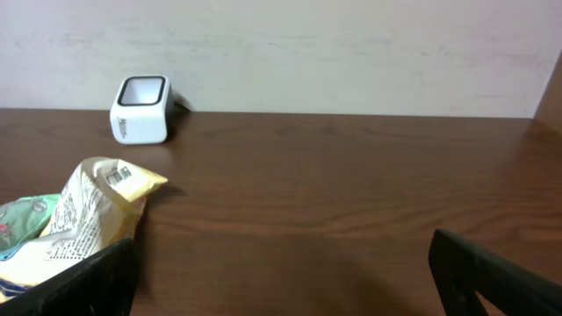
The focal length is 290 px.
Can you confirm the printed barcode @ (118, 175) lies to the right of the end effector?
no
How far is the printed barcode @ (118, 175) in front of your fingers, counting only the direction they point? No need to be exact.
206mm
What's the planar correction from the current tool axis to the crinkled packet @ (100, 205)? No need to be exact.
158mm to the left; 72mm down
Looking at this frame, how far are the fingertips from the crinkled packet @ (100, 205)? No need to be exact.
222mm
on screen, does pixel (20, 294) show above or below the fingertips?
below
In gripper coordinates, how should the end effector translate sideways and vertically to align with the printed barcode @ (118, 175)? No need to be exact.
181mm to the left; 80mm down
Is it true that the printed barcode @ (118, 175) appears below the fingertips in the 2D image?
no
